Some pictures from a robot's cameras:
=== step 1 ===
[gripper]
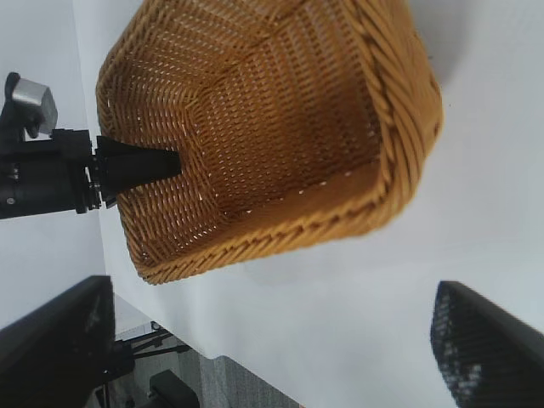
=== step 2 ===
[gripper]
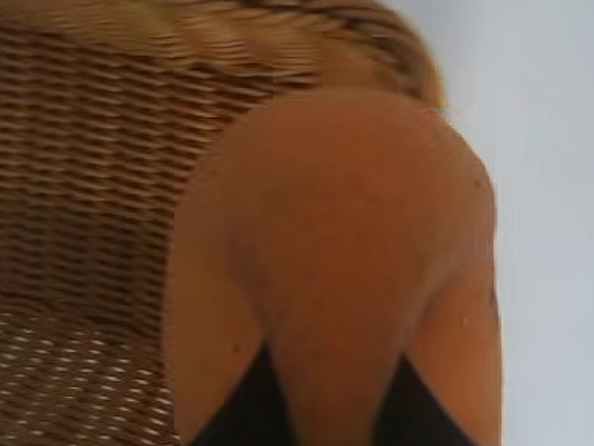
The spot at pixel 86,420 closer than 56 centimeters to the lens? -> yes
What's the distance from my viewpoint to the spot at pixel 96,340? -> roughly 35 centimeters
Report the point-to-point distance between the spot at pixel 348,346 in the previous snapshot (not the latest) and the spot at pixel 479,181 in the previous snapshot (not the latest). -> roughly 18 centimeters
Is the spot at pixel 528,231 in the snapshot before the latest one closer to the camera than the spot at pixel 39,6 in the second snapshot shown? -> yes
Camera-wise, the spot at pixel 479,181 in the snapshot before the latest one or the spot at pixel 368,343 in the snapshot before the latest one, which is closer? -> the spot at pixel 479,181 in the snapshot before the latest one
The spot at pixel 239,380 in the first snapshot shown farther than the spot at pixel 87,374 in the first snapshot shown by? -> roughly 179 centimeters
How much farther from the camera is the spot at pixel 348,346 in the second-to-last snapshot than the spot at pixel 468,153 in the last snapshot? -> 6 centimeters
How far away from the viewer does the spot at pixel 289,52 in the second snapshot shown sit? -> roughly 27 centimeters
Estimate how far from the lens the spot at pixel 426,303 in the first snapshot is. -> roughly 30 centimeters
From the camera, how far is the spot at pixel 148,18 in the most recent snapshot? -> roughly 27 centimeters
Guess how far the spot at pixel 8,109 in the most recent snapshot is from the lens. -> roughly 35 centimeters
